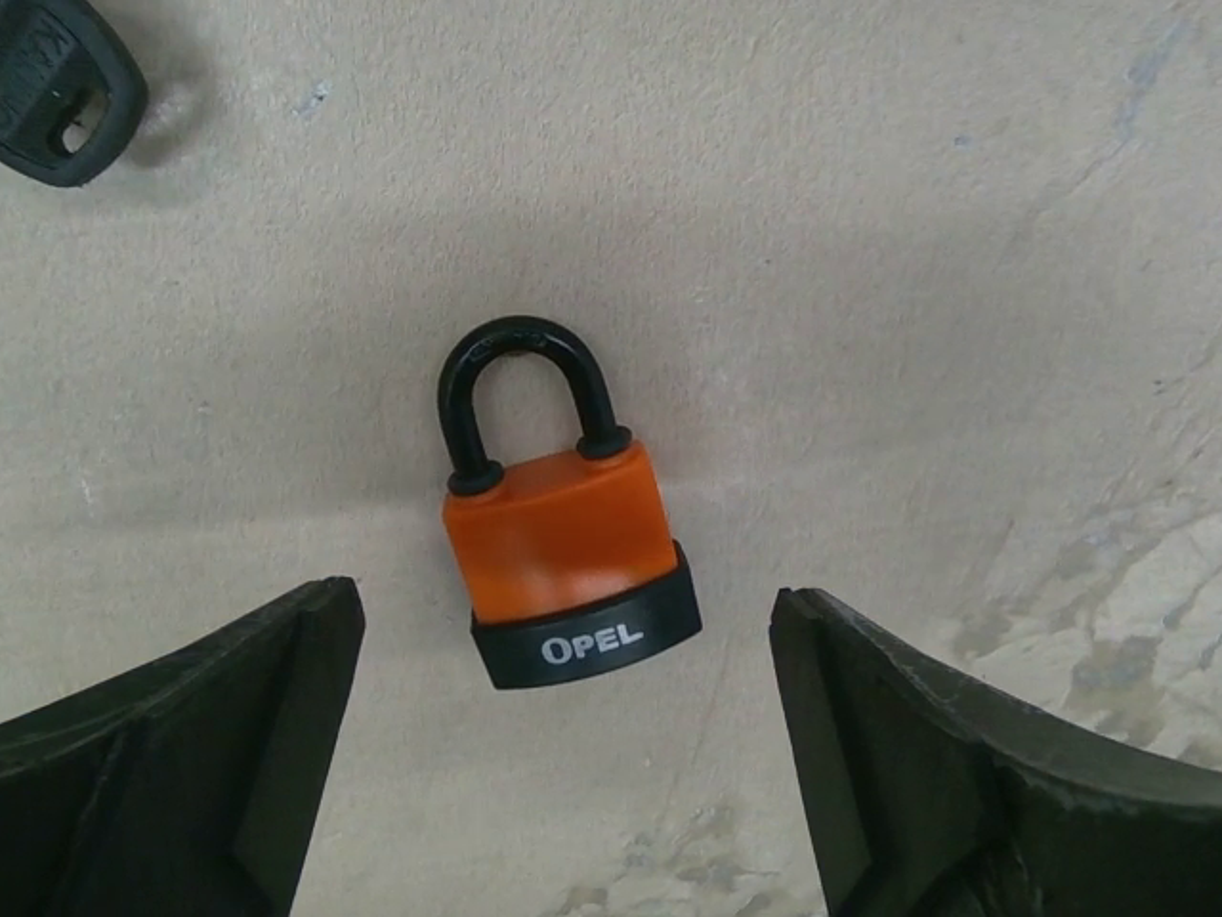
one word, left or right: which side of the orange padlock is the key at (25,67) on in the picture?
left

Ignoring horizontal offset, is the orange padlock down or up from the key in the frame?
down

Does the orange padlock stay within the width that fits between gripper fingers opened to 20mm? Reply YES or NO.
NO

